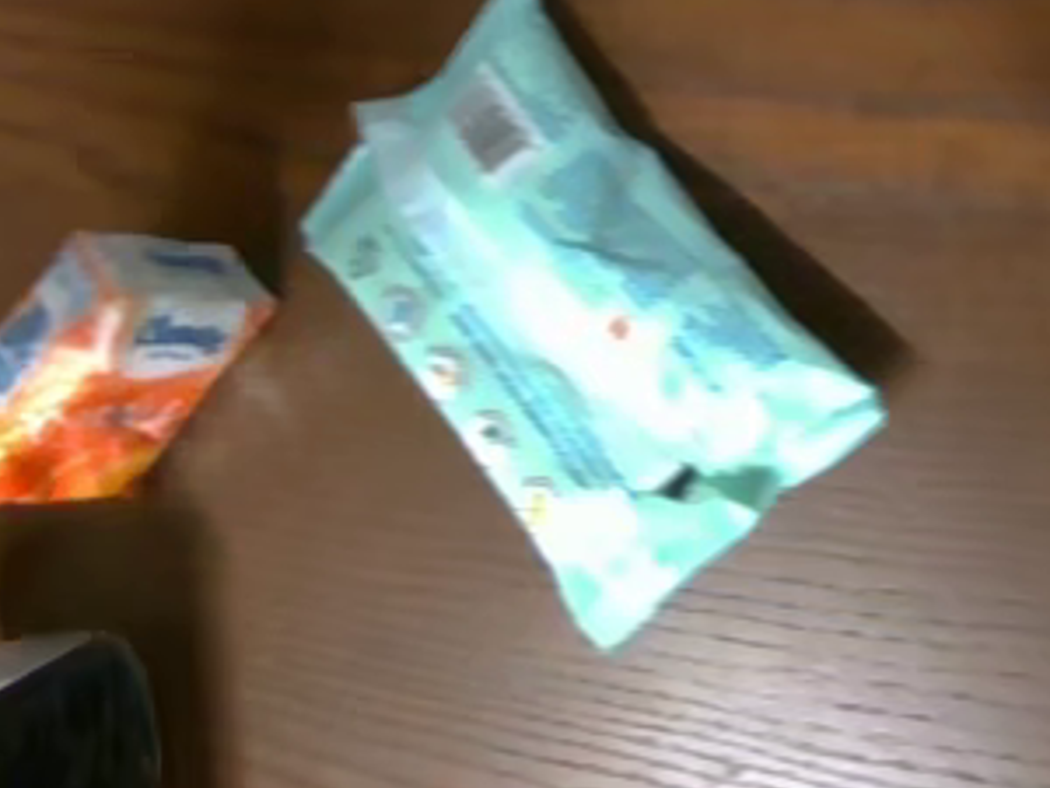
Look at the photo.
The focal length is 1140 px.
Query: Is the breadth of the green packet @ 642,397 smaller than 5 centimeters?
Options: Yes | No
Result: No
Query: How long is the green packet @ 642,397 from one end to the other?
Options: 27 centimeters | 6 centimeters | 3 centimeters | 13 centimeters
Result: 13 centimeters
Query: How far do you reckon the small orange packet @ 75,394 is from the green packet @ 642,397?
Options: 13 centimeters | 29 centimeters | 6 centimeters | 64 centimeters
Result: 13 centimeters
